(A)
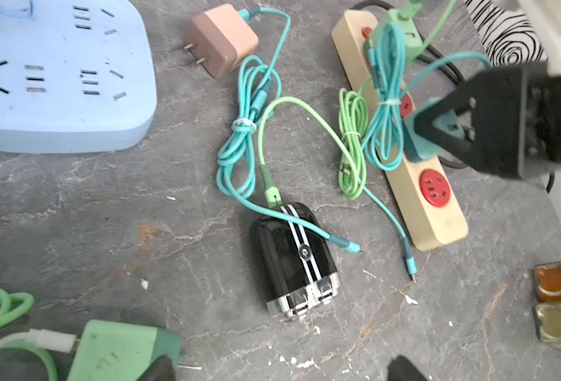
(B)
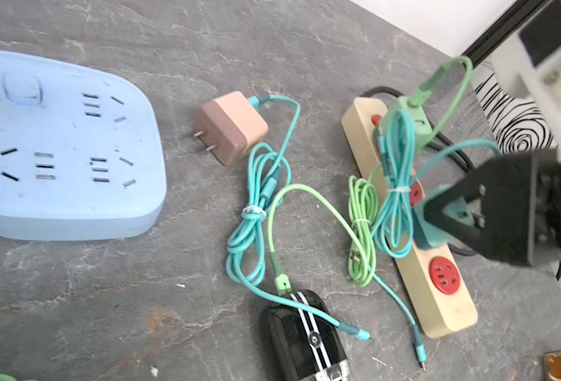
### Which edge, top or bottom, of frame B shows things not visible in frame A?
Top.

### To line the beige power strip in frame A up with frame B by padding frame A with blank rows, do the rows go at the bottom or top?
Top.

